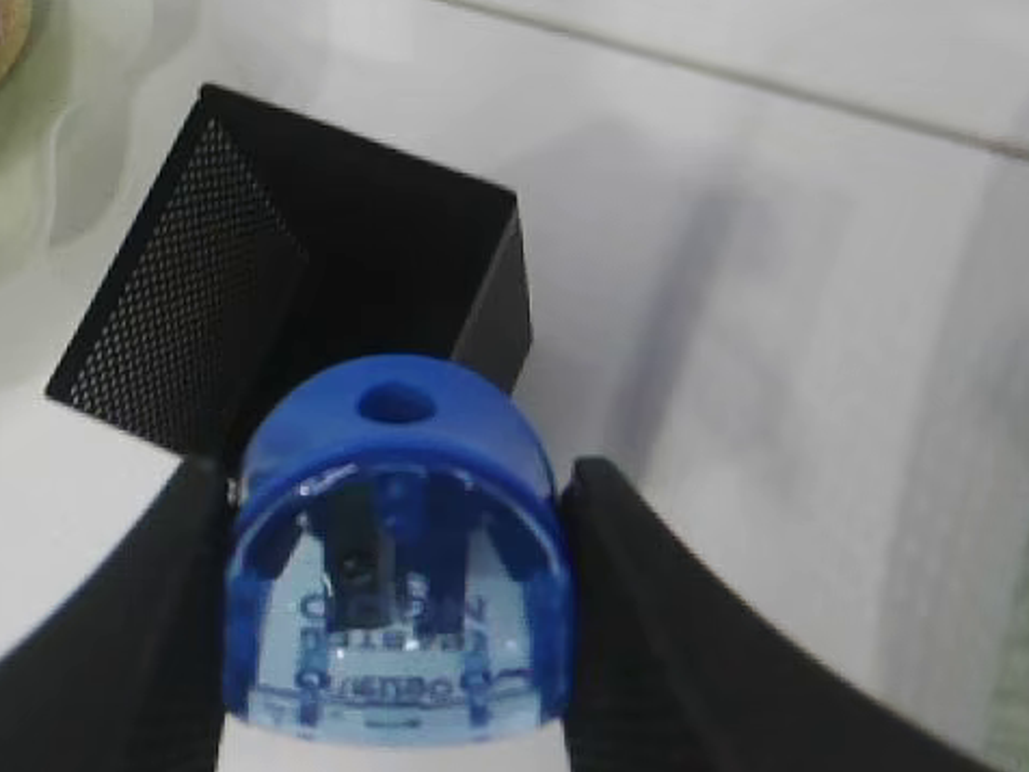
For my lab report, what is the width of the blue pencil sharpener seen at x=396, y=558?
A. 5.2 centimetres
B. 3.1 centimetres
B
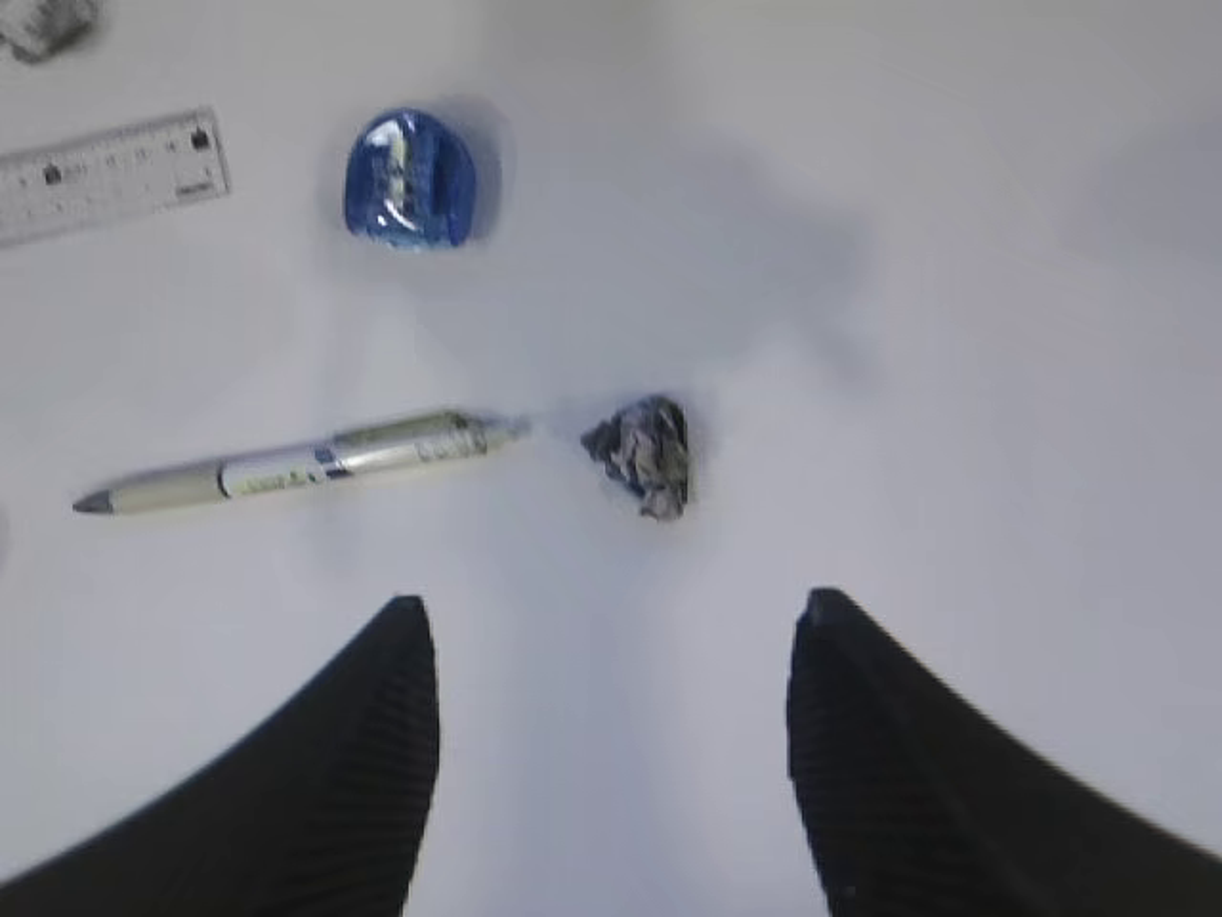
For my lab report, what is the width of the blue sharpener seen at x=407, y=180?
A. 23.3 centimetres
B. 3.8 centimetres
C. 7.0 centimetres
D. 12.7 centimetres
B
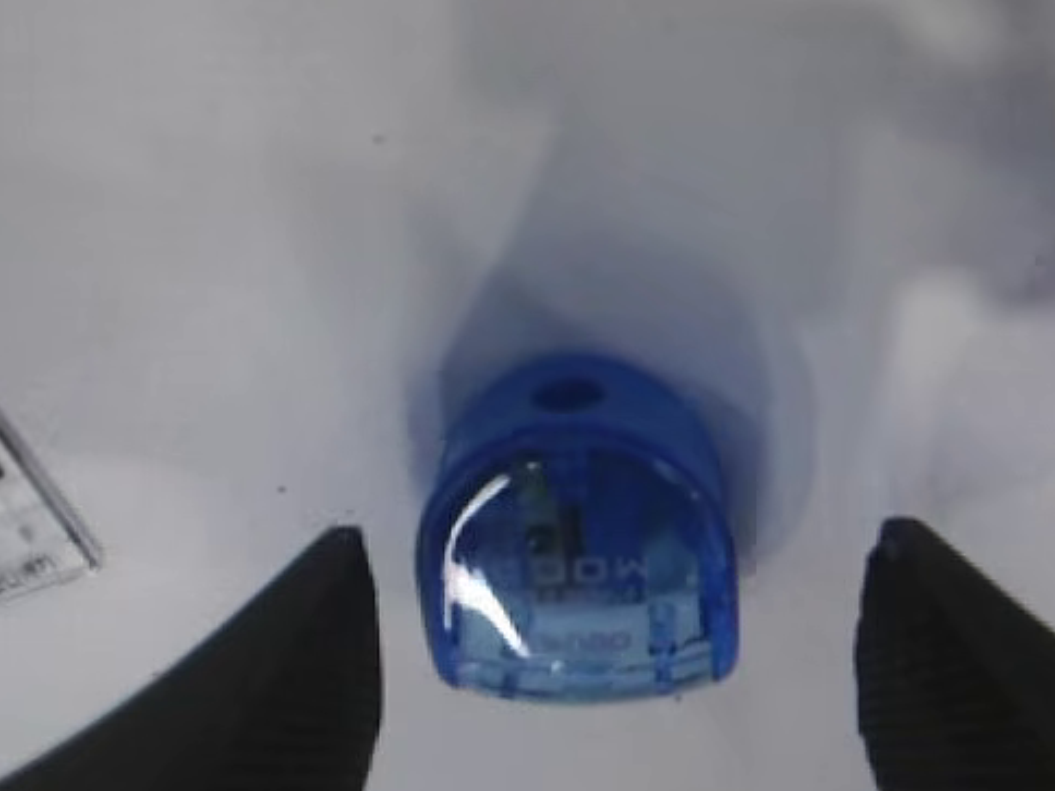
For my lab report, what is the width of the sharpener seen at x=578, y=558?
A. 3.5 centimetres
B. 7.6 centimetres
A
